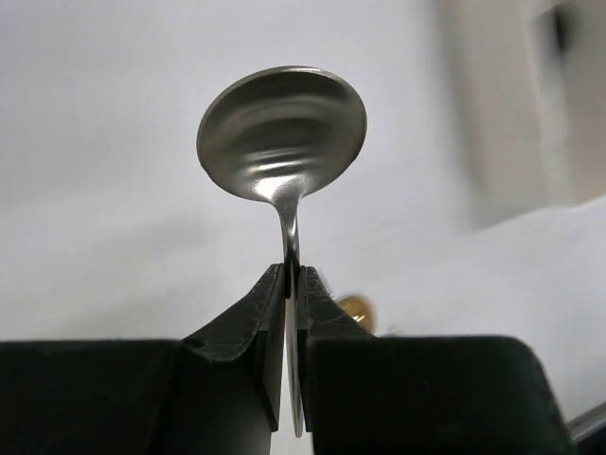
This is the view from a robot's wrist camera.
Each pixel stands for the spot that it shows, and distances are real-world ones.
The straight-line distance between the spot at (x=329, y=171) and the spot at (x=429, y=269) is 27.0 cm.
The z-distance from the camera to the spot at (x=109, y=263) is 28.0 cm.
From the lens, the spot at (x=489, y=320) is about 40.5 cm away.
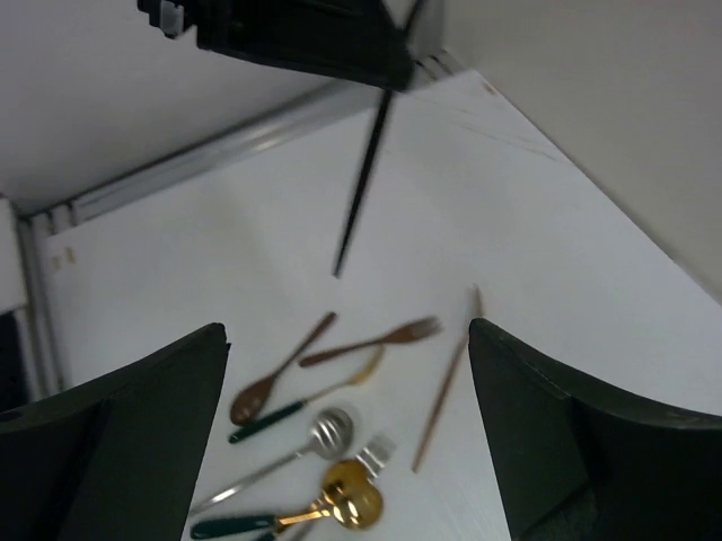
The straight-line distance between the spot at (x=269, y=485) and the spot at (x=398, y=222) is 34.2 cm.
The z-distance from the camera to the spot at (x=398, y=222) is 58.4 cm.
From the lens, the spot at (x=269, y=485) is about 43.7 cm away.
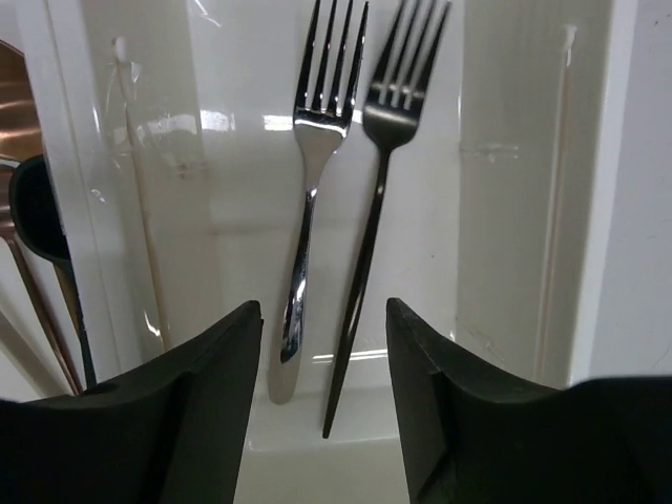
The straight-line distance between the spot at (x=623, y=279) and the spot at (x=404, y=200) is 13.6 cm.
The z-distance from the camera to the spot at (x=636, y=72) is 20.1 cm.
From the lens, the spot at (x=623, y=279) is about 23.0 cm away.
